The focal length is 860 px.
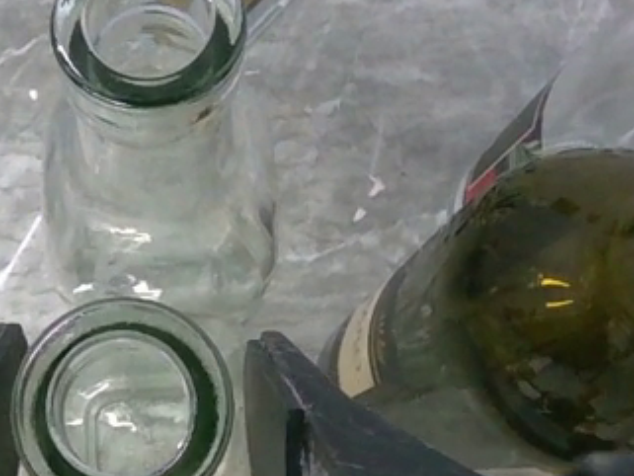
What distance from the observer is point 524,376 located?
0.629ft

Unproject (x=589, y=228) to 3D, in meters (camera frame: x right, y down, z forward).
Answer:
(0.053, -0.002, 0.183)

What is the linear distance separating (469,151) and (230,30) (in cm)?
30.1

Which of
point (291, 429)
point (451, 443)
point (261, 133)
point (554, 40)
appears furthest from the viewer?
point (554, 40)

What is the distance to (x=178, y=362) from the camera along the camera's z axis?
0.114m

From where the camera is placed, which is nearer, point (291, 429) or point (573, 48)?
point (291, 429)

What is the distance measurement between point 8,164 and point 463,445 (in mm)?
253

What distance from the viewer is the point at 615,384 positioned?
18.5 cm

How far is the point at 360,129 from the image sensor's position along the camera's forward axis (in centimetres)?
41.0

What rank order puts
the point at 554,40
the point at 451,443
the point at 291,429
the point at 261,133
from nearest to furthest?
1. the point at 291,429
2. the point at 451,443
3. the point at 261,133
4. the point at 554,40

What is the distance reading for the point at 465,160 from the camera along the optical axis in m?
0.414

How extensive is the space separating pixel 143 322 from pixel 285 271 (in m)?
0.270

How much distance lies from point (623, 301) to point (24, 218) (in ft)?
0.906

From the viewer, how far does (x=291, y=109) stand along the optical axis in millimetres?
407

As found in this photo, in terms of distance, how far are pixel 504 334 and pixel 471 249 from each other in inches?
0.81

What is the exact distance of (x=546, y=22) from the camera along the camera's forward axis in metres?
0.441

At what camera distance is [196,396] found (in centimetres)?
11.3

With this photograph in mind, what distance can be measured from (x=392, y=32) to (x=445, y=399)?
255 mm

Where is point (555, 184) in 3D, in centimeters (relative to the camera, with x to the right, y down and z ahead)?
(5.0, -1.1, 19.6)

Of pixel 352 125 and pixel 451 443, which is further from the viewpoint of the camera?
pixel 352 125

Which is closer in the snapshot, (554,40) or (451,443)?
(451,443)

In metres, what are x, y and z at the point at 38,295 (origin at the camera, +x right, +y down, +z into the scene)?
(-0.123, 0.025, 0.364)

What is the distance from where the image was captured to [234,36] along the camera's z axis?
127 mm
